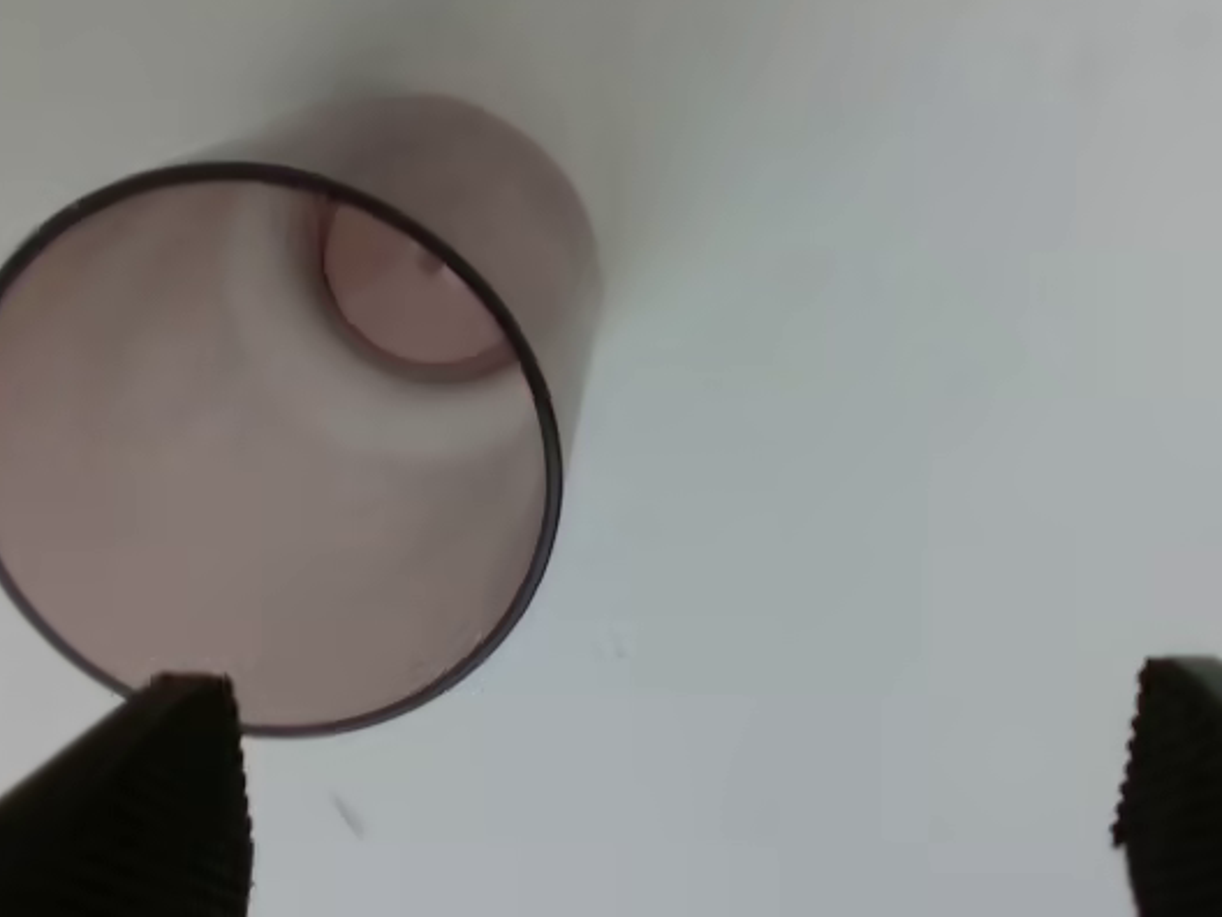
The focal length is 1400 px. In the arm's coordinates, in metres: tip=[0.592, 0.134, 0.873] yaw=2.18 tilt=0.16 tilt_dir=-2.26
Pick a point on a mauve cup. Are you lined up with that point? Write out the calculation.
Mauve cup: at (290, 297)
Going straight down, the gripper lands at: (692, 336)
Offset right in the picture ≈ -0.076 m
Offset up in the picture ≈ 0.008 m
Picture right, in the arm's axes = (cos(yaw), sin(yaw)) = (cos(2.18), sin(2.18)) = (-0.572, 0.820)
Picture up, in the arm's axes = (-sin(yaw), cos(yaw)) = (-0.820, -0.572)
Move = offset right × picture right + offset up × picture up = -0.076 × (-0.572, 0.820) + 0.008 × (-0.820, -0.572) = (0.037, -0.067) m
New position = tip + move = (0.592, 0.134) + (0.037, -0.067) = (0.629, 0.067) m
Distance to move = √(0.037² + (-0.067)²) = 0.077 m
Lined up (within 0.02 m)? 0.077 ≥ 0.02, so no
